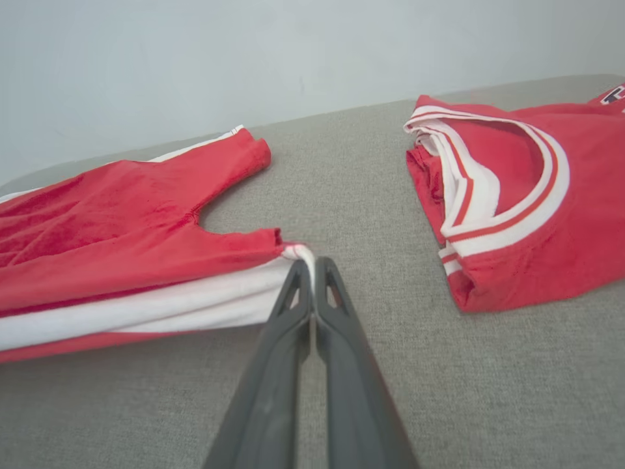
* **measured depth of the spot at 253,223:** 247 millimetres
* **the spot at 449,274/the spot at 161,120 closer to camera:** the spot at 449,274
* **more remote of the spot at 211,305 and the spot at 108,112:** the spot at 108,112
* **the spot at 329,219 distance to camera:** 232 millimetres
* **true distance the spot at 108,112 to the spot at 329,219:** 637 millimetres
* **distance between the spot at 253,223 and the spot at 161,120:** 518 millimetres
